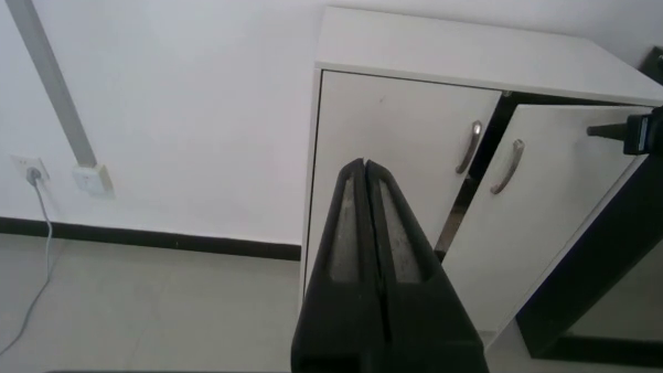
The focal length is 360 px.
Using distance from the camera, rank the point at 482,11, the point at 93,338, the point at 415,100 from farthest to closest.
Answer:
the point at 93,338, the point at 482,11, the point at 415,100

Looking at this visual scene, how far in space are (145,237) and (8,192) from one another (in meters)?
0.358

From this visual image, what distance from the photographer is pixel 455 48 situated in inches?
20.91

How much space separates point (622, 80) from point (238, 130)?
0.694m

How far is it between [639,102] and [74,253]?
4.311 feet

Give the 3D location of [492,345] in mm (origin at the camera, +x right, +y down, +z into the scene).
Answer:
(434, 430, 966)

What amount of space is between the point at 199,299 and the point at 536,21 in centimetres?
100.7

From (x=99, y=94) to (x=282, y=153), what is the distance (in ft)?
1.329

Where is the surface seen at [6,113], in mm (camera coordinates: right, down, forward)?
(-728, -164, 813)

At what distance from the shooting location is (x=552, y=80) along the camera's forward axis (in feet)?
1.552

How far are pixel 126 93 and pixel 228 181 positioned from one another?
294 millimetres

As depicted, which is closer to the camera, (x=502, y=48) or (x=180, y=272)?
(x=502, y=48)

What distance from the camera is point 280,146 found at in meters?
0.838

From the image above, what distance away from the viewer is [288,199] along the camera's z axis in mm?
943

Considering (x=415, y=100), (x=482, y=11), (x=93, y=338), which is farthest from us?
(x=93, y=338)

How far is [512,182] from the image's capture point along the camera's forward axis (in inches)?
21.84

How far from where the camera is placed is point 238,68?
727 millimetres

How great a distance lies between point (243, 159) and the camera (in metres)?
0.865

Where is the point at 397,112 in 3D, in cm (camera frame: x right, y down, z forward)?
(8.6, -9.8, 47.3)

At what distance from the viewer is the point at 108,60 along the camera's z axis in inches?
28.50

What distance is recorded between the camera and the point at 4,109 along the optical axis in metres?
0.808

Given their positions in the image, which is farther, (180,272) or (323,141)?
(180,272)
